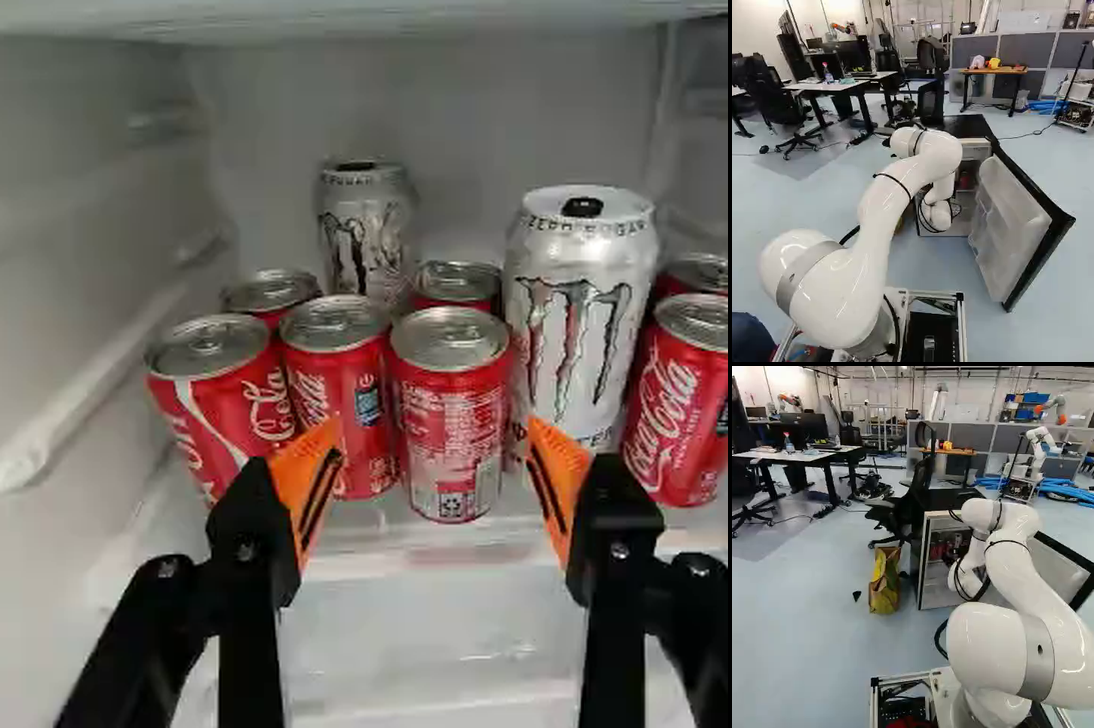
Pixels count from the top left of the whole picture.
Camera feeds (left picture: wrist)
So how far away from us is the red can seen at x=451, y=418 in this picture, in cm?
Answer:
About 18.9 centimetres
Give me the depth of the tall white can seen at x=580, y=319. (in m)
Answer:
About 0.193 metres
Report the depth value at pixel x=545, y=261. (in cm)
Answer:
About 18.9 centimetres
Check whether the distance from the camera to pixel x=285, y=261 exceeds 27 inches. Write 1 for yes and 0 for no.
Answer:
0
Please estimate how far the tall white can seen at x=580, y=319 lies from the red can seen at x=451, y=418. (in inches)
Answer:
About 2.9 inches
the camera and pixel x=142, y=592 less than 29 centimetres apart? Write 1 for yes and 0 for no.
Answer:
1
